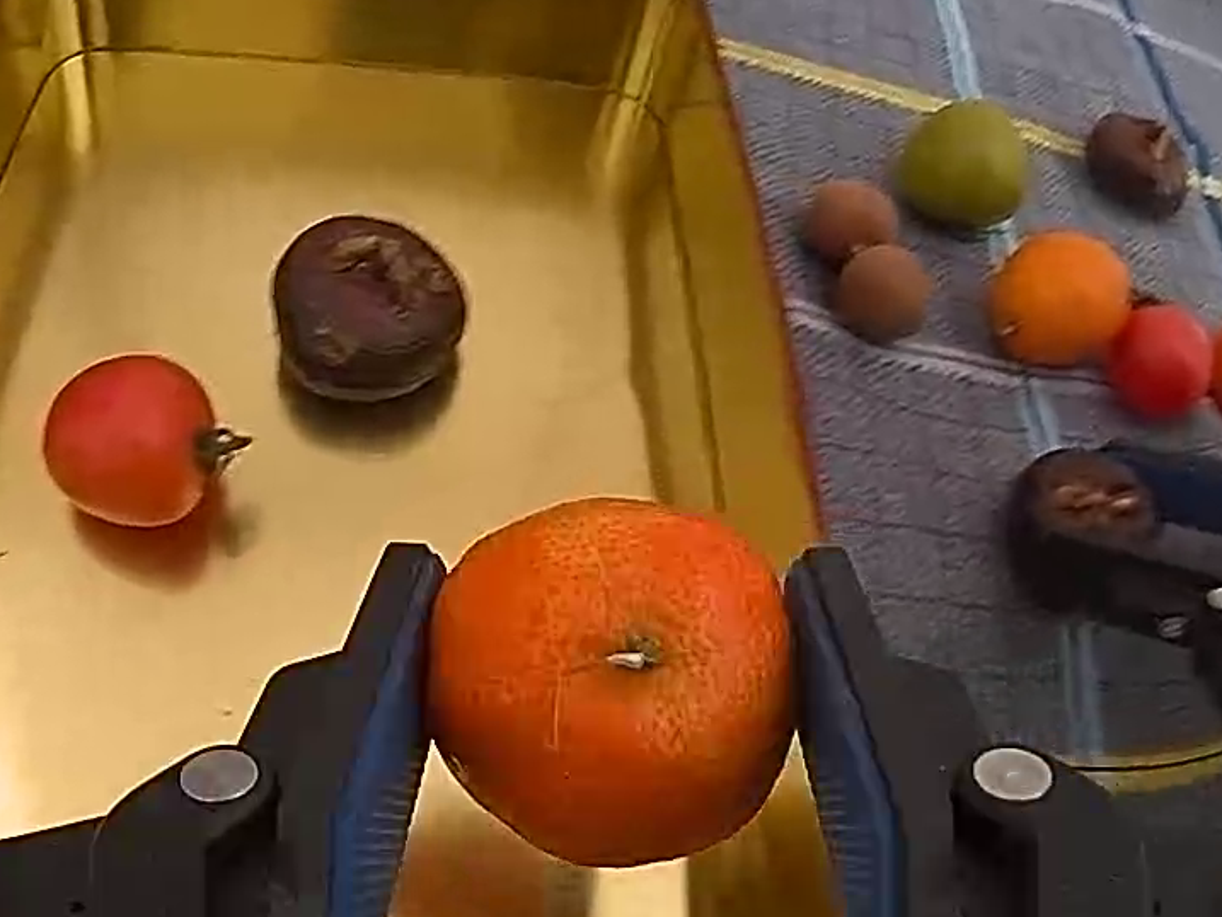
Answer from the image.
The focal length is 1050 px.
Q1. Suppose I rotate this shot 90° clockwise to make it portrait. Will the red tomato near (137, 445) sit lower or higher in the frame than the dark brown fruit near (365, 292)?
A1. higher

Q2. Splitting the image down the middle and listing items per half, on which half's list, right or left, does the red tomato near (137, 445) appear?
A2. left

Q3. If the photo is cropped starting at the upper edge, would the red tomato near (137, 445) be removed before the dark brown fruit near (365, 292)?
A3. no

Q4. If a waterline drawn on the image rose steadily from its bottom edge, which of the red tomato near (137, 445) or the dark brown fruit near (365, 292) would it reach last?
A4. the dark brown fruit

